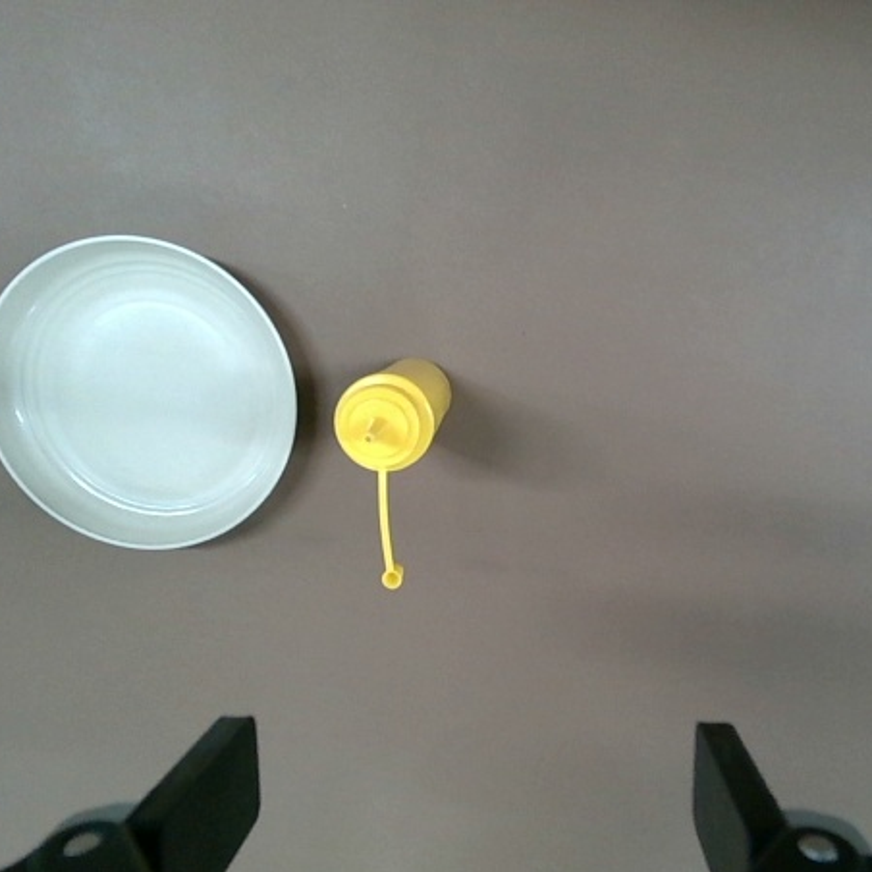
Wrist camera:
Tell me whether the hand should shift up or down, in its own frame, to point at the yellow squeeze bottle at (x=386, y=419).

Up

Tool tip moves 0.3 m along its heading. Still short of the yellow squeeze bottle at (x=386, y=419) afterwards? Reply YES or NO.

NO

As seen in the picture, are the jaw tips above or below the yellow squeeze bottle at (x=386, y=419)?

Below

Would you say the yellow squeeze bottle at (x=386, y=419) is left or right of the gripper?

Left

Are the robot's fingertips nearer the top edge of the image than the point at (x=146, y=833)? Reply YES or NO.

YES

